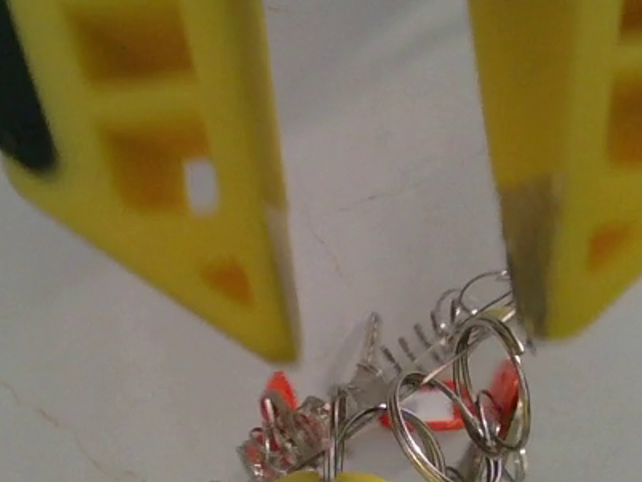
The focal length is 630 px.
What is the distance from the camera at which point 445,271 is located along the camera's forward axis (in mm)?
306

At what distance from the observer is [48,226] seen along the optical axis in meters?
0.365

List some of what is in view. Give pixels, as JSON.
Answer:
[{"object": "red tag", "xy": [280, 389]}, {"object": "thin grey hoop keyring", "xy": [332, 442]}]

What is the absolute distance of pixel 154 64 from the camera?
0.064 m

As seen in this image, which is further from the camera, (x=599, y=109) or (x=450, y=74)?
(x=450, y=74)

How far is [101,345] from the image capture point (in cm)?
33.9

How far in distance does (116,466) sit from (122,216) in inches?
11.54

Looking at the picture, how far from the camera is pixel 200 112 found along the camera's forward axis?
61mm

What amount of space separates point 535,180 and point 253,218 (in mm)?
34

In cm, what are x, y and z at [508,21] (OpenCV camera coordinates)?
(2.3, -2.7, 7.9)

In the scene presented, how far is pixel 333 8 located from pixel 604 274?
1.039 ft

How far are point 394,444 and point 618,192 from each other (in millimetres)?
247

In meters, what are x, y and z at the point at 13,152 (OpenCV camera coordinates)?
(-0.031, -0.009, 0.063)

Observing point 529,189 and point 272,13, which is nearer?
point 529,189

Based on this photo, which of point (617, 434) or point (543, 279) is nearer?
point (543, 279)

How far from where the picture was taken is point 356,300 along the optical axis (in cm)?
31.3

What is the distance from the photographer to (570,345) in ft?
0.934

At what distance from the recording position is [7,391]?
1.132 feet
